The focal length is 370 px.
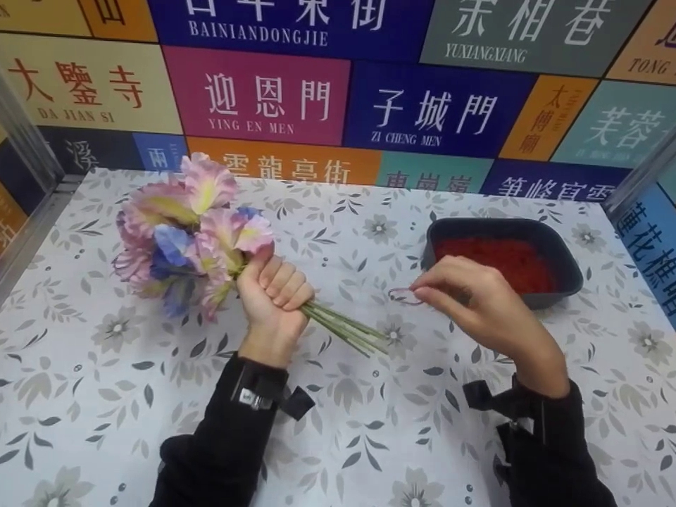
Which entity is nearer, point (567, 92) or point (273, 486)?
point (273, 486)

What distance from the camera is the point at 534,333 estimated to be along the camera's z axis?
14.22 inches

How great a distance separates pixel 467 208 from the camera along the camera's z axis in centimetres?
77.6

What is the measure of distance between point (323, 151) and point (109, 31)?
39.0 cm

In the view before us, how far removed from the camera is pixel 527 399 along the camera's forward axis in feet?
1.24

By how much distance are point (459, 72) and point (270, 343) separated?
52.4 cm

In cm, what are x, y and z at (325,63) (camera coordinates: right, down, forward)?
(-2.1, -30.6, 60.3)

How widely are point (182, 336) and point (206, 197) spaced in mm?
230

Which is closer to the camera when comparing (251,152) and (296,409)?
(296,409)

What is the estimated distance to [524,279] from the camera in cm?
63.7

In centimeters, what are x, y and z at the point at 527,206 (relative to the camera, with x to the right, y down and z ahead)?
(39.7, -9.8, 79.4)

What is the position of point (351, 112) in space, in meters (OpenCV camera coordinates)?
(0.023, -0.251, 0.668)

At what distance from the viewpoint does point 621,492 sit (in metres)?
0.47

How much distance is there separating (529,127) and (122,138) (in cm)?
76.2

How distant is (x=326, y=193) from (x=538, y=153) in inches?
16.37

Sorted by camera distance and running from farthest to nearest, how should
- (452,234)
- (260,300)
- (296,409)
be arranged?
(452,234) → (260,300) → (296,409)

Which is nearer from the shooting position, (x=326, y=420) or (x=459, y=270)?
(x=459, y=270)

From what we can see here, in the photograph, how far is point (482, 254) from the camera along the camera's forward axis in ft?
2.18

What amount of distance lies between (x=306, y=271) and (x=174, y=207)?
10.27 inches

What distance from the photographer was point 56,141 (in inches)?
27.67

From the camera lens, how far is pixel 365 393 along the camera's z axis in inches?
20.40

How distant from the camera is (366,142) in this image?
71.5 cm

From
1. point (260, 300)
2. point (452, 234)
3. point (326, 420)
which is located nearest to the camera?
point (260, 300)
